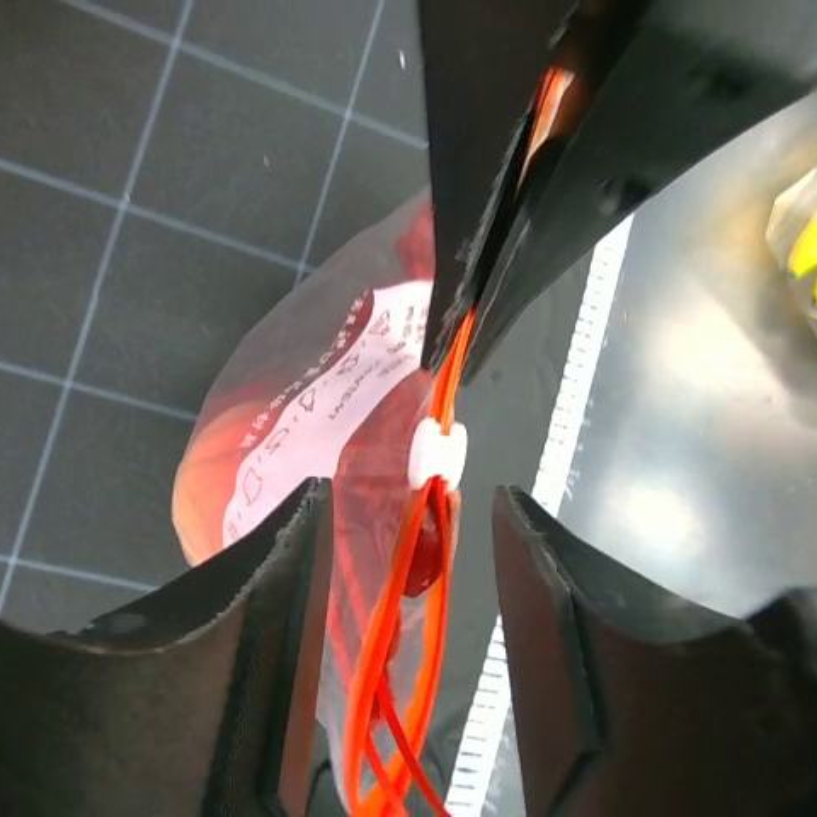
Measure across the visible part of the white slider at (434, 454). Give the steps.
Real size: about 1.2 cm
Endpoints: (410, 451), (465, 460)
Size in pixels = sqrt((465 - 410)^2 + (460 - 451)^2) = 56 px
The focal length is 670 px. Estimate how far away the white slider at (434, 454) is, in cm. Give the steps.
Depth = focal length * real size / size in pixels = 670 * 1.2 / 56 = 14.4 cm
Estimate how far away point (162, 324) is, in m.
0.397
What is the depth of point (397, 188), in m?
0.437
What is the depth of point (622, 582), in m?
0.089
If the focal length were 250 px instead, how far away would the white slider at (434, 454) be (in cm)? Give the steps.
Depth = focal length * real size / size in pixels = 250 * 1.2 / 56 = 5.4 cm
